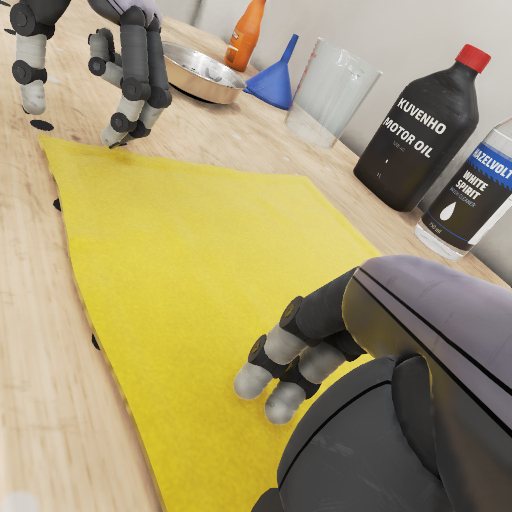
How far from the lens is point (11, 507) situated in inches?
5.64

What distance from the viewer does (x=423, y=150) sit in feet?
1.834

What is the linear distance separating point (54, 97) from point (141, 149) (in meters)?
0.105

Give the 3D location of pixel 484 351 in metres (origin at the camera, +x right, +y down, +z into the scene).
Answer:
(0.034, 0.014, 0.060)

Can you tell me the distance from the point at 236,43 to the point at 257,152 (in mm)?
456

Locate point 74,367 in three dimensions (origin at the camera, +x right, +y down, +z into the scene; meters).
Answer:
(-0.088, 0.054, 0.194)

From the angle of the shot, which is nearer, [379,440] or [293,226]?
[379,440]

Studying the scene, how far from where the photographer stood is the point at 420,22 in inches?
27.20

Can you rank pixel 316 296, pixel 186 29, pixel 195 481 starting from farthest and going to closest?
pixel 186 29, pixel 195 481, pixel 316 296

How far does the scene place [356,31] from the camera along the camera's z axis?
31.35 inches

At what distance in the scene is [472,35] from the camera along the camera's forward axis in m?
0.624

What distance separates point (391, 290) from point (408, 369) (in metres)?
0.026

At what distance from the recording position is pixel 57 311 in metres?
0.214

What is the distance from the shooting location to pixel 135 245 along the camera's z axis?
0.278m

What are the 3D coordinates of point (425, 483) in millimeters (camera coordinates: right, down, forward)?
(28, 37, 66)

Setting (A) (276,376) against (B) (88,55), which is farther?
(B) (88,55)

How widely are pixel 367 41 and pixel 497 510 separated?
2.860ft

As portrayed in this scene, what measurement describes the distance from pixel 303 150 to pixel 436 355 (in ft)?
1.992

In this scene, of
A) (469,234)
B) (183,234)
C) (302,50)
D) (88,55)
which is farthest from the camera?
(302,50)

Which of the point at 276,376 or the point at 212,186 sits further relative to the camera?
the point at 212,186

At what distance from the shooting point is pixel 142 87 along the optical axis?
283 millimetres

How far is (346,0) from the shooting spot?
81.6cm

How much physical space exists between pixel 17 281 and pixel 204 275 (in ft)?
0.375
